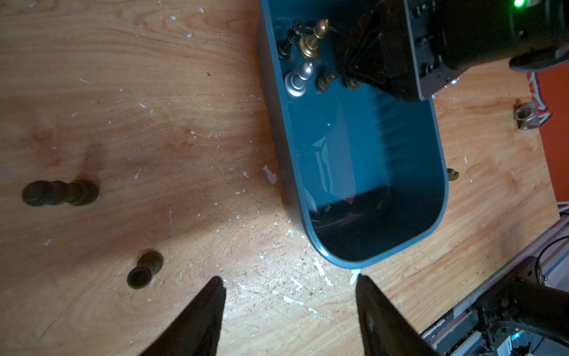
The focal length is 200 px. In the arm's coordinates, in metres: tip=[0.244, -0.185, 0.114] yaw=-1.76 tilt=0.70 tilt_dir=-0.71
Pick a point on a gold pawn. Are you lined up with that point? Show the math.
Gold pawn: pixel (309, 48)
Where the gripper would land if lowered straight down: (246, 243)
Gap right in the picture ~ 0.059 m
Gap up in the picture ~ 0.188 m
Picture right, in the arm's axes = (cos(yaw), sin(yaw)) = (cos(-1.76), sin(-1.76)) = (-0.188, -0.982)
Picture up, in the arm's axes = (-sin(yaw), cos(yaw)) = (0.982, -0.188)
Move = gap right * picture right + gap up * picture up = 0.059 * (-0.188, -0.982) + 0.188 * (0.982, -0.188) = (0.174, -0.093) m
Goal = tip + move = (0.244, -0.185) + (0.174, -0.093) = (0.418, -0.278) m
Distance to move = sqrt(0.174**2 + (-0.093)**2) = 0.197 m
Lined up (within 0.02 m)? 0.197 >= 0.02, so no
